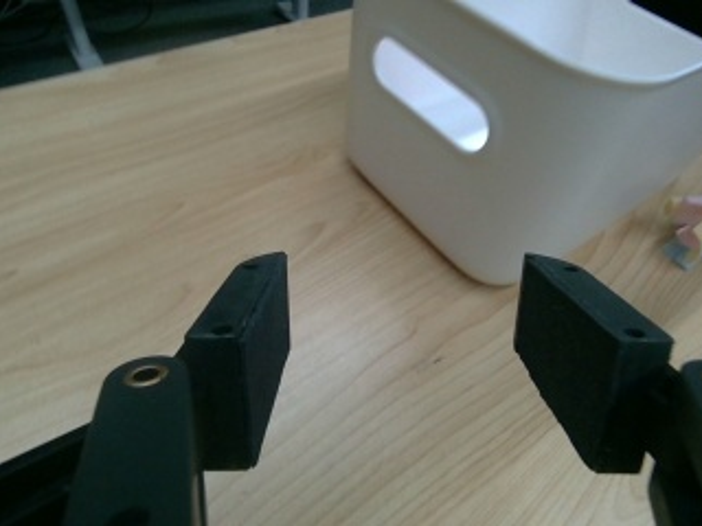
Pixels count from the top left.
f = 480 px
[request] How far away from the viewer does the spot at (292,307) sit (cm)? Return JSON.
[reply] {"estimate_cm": 26.9}
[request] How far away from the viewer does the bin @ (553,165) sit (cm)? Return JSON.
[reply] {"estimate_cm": 20.5}
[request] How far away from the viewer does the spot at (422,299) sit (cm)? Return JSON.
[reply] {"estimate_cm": 28.2}
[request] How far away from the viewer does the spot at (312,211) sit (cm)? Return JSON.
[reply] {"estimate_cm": 31.6}
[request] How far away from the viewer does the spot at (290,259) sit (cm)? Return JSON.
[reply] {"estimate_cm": 29.0}
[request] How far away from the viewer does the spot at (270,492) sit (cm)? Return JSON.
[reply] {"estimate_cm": 21.1}
